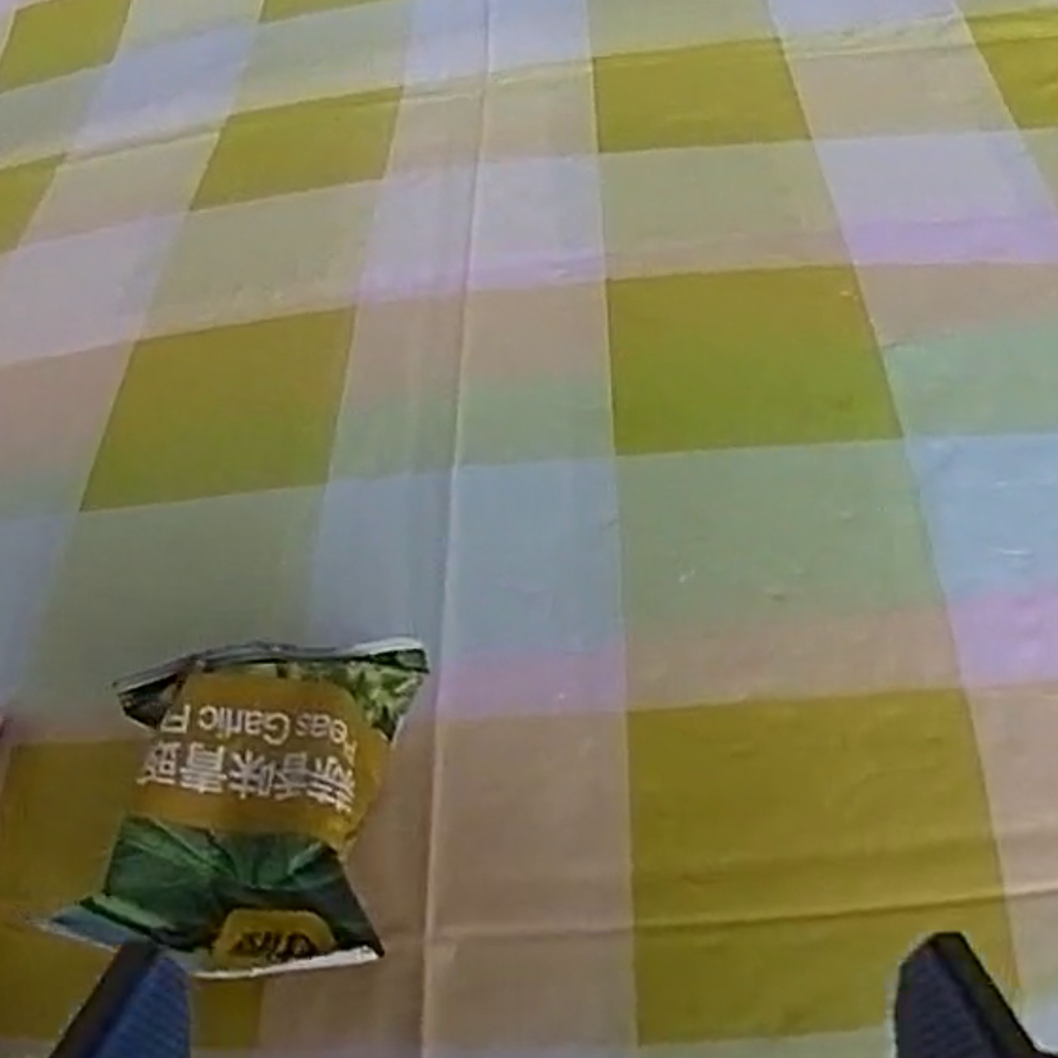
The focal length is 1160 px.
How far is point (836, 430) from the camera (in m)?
0.216
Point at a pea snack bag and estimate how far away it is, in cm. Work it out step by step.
Pixel: (259, 817)
Opposite edges: (214, 974), (268, 646)
Size in pixels = sqrt((268 - 214)**2 + (974 - 646)**2) = 332 px
Actual size ~ 5.0 cm
Depth = focal length * actual size / size in pixels = 1160 * 5.0 / 332 = 17.5 cm
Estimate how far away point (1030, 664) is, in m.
0.183
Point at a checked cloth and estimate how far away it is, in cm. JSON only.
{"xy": [836, 363], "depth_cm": 22.7}
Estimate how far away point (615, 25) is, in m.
0.316
